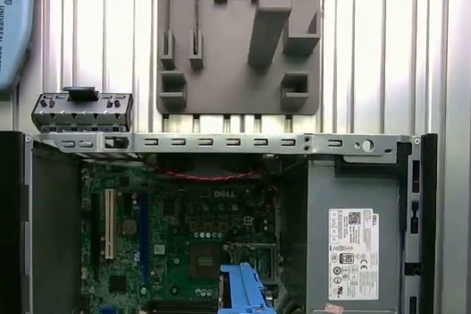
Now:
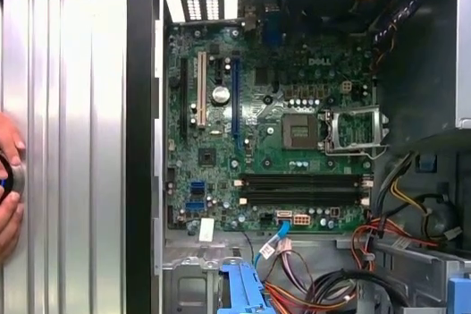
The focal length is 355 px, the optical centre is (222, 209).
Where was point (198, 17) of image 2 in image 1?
[106, 155]
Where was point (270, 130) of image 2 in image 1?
[177, 260]
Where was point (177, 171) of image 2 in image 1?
[90, 297]
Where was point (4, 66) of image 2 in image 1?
out of view
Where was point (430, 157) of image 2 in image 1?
hidden
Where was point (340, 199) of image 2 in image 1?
out of view
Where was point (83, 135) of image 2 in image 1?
hidden
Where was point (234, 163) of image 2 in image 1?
[143, 290]
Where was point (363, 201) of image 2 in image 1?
out of view
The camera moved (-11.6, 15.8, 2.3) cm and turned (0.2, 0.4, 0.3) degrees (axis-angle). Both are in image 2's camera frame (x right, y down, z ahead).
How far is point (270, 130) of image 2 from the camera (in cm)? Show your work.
Same point in image 1: (177, 260)
Lens distortion: small
Without the rotation = (177, 260) rotated by (-0.2, -0.4, -0.3) degrees = (175, 262)
Shift in y = 262 − 130 = 132 px
Pixels from centre = 262 − 209 = 53 px
Depth = (focal length × move down − pixels from centre × move ahead) / shift = (355 × 15.8 − 53 × 2.3) / 132 = (5609 − 121.9) / 132 = 5487.1 / 132 = 41.6 cm
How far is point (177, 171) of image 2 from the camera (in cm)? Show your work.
Same point in image 1: (90, 297)
Lens distortion: small
Without the rotation = (90, 297) rotated by (-0.2, -0.4, -0.3) degrees = (88, 299)
Shift in y = 299 − 171 = 128 px
Pixels from centre = 299 − 209 = 90 px
Depth = (focal length × move down − pixels from centre × move ahead) / shift = (355 × 15.8 − 90 × 2.3) / 128 = (5609 − 207) / 128 = 5402 / 128 = 42.2 cm
